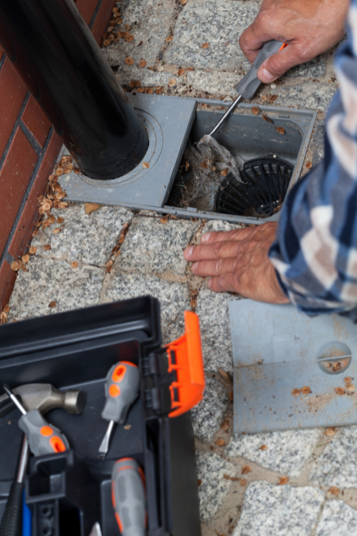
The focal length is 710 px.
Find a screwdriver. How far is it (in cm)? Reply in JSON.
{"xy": [118, 398], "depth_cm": 75.8}
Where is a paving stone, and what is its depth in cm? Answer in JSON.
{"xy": [83, 235], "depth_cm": 100.1}
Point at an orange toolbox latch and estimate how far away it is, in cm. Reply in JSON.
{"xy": [176, 373], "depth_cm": 71.7}
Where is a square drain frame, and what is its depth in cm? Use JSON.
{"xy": [173, 142], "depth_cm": 104.8}
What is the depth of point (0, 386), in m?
0.786
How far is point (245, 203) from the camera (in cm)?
110.9
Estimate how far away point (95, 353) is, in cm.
76.8
